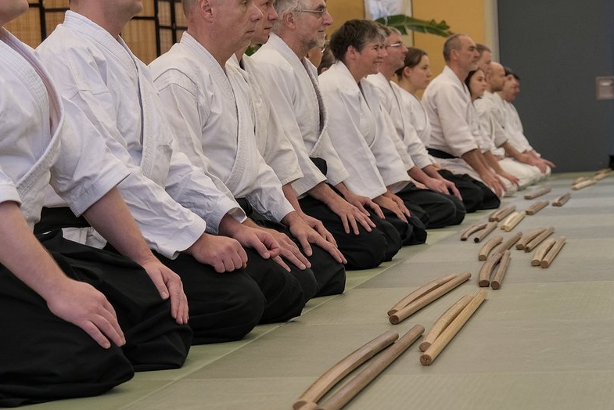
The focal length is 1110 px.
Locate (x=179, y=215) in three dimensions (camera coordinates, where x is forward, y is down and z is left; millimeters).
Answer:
(3437, 33, 396)

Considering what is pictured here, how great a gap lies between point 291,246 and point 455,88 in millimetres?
5455

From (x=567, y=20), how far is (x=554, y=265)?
9.26 m

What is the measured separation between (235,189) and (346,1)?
30.8 ft

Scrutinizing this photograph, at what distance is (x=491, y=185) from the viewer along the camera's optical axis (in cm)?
915

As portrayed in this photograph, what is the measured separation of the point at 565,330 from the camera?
3307mm

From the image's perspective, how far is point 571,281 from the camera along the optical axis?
4.36 meters

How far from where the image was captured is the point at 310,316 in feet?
13.1

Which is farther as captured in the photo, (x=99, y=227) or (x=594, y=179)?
(x=594, y=179)

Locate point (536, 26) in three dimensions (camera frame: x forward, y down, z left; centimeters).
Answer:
(1352, -216, -277)

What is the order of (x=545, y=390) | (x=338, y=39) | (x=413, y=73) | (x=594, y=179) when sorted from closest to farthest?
(x=545, y=390), (x=338, y=39), (x=413, y=73), (x=594, y=179)

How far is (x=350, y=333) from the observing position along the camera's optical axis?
3538 millimetres

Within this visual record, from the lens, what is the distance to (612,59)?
44.6ft

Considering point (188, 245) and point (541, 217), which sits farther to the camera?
point (541, 217)

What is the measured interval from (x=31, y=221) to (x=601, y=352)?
60.7 inches

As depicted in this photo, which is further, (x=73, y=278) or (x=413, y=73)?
(x=413, y=73)

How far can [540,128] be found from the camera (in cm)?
1382

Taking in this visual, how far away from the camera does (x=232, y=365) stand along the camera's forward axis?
3143mm

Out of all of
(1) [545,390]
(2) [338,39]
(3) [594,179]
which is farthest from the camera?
(3) [594,179]

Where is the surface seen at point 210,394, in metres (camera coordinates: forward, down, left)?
(2.72, 0.46, 0.24)

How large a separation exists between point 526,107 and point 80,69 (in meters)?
10.9

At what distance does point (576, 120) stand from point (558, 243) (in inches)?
338

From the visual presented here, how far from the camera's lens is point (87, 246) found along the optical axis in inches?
123
